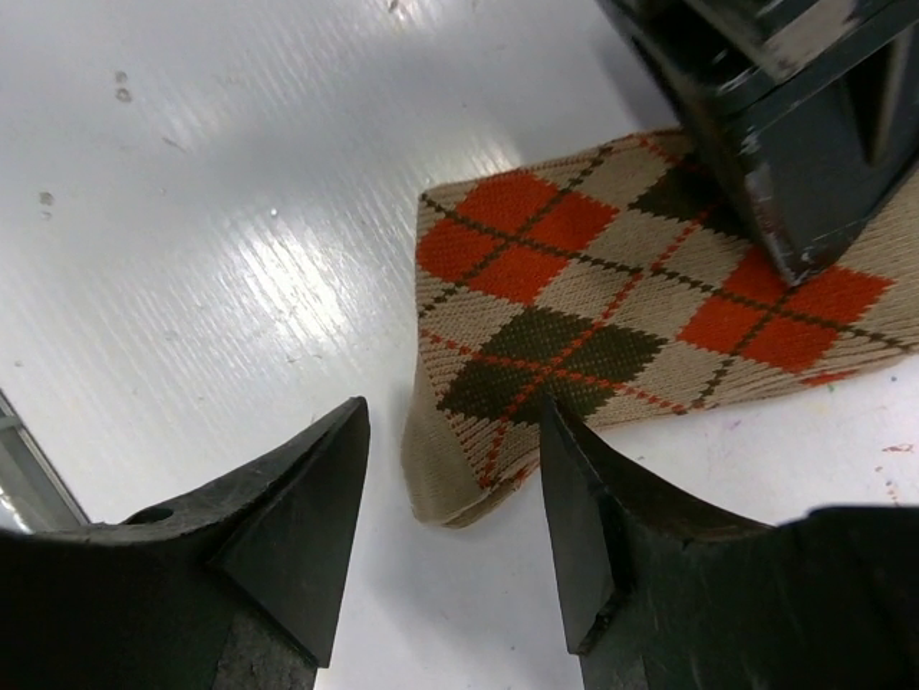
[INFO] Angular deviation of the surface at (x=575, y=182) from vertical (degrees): 70
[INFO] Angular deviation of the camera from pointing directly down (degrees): 5
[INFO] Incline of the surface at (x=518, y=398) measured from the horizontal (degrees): 7
